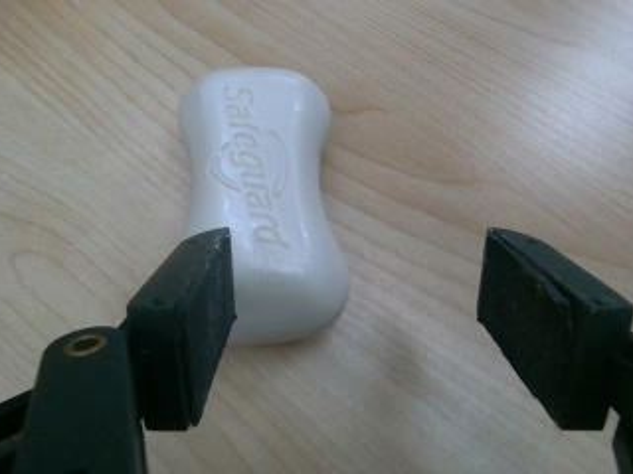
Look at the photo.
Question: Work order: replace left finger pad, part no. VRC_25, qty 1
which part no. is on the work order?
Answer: VRC_25

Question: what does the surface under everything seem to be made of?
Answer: wood or wood laminate

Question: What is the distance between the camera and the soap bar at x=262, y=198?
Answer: ~12.0 cm

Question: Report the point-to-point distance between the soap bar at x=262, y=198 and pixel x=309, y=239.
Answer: ~1.8 cm

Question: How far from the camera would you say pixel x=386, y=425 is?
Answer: ~12.4 cm

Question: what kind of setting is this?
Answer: It's a bare, light surface with a visible grain pattern, probably a tabletop.

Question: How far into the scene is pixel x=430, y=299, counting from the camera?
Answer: ~14.1 cm

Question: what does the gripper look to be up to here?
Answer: reaching to pick something up

